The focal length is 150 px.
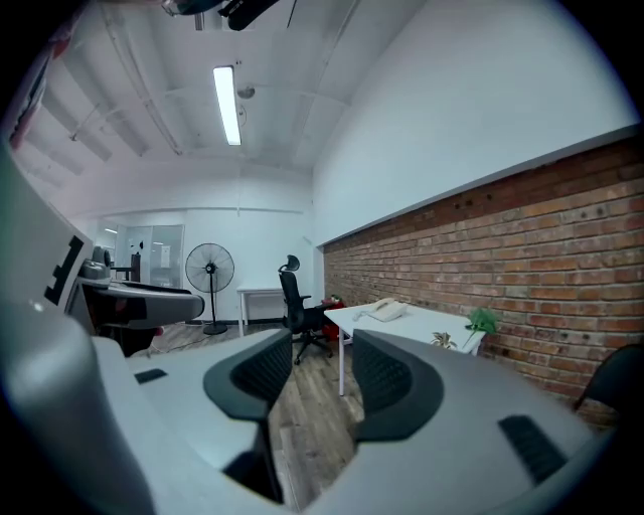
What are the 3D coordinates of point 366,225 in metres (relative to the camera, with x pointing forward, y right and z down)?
(1.349, 0.426, -0.261)

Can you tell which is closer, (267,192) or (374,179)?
(374,179)

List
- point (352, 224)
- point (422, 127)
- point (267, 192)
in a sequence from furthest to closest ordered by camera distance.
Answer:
1. point (267, 192)
2. point (352, 224)
3. point (422, 127)

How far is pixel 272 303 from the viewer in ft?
8.26

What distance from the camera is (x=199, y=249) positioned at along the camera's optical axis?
6.627 feet

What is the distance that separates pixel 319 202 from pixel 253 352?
2.67 meters

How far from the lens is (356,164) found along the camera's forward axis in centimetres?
141.6

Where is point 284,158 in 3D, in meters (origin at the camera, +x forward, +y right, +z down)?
(2.682, -0.719, -1.904)

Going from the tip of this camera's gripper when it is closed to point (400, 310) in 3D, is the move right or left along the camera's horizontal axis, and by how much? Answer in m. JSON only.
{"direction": "right", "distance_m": 0.463}

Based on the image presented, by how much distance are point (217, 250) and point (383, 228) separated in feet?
7.87

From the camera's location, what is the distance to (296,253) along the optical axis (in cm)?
276.1

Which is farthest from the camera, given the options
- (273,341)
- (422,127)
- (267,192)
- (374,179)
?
(267,192)

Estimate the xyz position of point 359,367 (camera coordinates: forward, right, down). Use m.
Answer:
(0.090, 0.027, 0.079)

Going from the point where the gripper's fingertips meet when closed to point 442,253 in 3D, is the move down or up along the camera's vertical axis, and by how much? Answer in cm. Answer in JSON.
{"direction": "up", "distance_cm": 5.4}

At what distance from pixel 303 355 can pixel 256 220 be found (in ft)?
7.47

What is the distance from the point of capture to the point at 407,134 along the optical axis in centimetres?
78.7

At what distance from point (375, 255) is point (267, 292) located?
1.67 metres

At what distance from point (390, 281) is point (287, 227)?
6.933 feet

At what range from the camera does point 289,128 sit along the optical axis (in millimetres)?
1961

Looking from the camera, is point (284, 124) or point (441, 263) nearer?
point (441, 263)

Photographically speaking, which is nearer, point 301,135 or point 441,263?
point 441,263

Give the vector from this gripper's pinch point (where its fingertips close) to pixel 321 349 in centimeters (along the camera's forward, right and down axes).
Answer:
(156.8, 1.9, 111.4)

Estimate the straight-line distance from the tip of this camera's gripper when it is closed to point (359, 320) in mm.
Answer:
801

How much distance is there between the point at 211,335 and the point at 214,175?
2837 mm

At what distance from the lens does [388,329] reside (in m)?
0.64

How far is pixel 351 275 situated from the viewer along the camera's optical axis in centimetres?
180.1

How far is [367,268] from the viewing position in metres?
1.50
